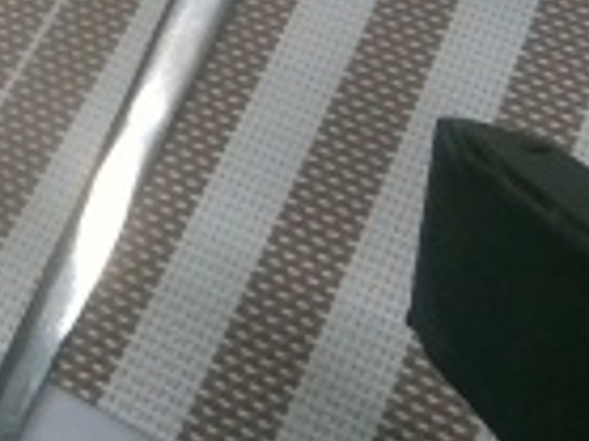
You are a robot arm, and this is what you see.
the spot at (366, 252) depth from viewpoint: 138 mm
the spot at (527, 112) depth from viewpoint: 149 mm
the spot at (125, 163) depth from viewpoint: 137 mm
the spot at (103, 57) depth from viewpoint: 142 mm
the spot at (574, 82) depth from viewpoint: 152 mm
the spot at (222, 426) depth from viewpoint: 128 mm
